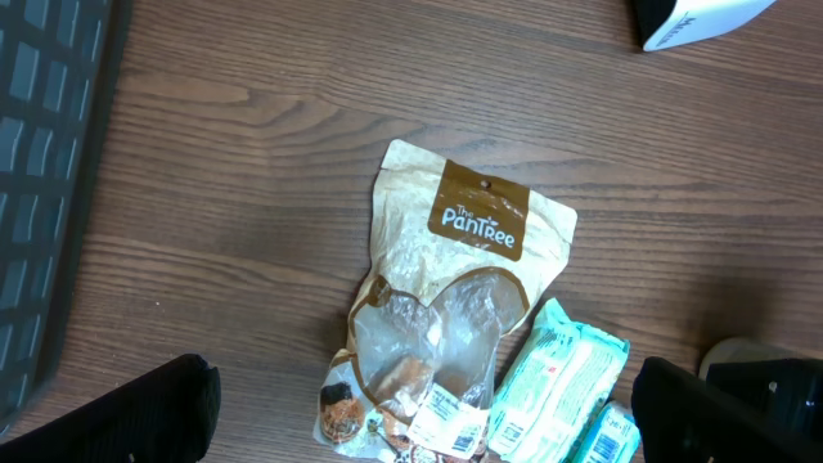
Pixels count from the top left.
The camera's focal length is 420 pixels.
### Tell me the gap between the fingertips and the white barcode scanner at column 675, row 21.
About 322 mm straight-line.

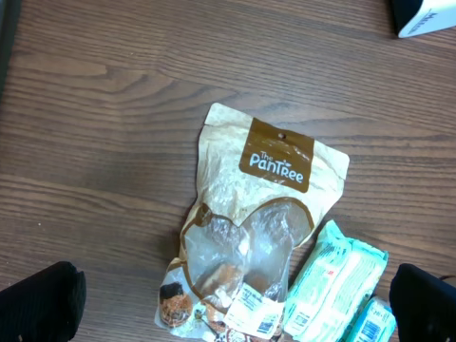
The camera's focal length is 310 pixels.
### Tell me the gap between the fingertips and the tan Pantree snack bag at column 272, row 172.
About 198 mm straight-line.

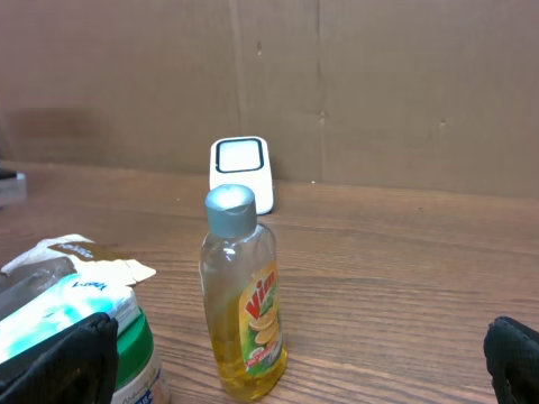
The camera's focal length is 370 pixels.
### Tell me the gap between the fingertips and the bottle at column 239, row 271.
About 148 mm straight-line.

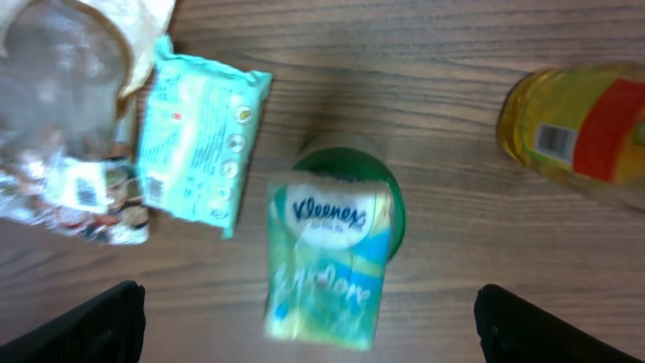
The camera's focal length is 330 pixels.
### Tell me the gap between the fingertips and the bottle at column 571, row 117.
About 155 mm straight-line.

